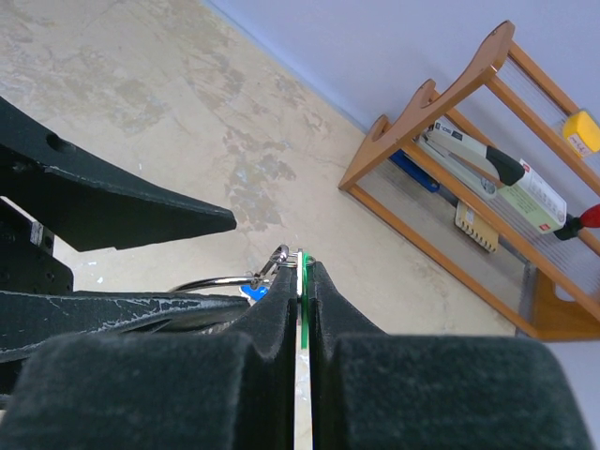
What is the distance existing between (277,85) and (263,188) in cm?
21.0

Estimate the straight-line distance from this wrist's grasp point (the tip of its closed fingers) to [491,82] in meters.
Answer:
0.342

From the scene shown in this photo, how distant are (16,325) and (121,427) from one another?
0.305 feet

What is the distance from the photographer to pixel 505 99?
38.3cm

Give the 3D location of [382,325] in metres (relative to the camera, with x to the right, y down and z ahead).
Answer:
(0.117, 0.146, 0.562)

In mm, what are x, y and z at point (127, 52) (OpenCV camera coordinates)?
(-264, -260, 536)

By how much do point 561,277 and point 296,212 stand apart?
0.416m

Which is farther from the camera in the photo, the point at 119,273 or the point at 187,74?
the point at 187,74

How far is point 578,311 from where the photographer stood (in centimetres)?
65.0

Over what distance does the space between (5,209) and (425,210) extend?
653 mm

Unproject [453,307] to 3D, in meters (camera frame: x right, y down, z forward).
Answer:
(0.256, 0.134, 0.638)

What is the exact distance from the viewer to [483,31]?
522mm

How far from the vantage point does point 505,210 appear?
553 mm

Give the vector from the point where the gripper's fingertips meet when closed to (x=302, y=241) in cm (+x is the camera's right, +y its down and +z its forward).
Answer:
(-0.5, 0.1, 40.3)

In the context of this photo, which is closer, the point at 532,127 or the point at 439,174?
the point at 532,127

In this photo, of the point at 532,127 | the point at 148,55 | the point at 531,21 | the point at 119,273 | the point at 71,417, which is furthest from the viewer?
the point at 148,55

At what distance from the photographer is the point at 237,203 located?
1.733ft

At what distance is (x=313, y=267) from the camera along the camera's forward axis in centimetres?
13.6

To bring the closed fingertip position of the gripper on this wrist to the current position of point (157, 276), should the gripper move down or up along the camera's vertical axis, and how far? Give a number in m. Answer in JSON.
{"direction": "down", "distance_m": 0.040}

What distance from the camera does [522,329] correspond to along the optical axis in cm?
68.8

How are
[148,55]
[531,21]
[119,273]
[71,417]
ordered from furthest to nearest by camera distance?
[148,55] > [531,21] > [119,273] > [71,417]

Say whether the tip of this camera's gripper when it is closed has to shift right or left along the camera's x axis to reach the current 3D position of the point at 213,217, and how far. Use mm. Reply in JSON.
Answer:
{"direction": "left", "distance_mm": 42}

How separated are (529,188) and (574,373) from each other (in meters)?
0.327

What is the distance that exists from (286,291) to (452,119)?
1.829 feet

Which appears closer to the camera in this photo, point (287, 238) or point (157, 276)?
point (157, 276)

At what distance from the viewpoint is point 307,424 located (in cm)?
45.9

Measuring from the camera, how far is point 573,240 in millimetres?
613
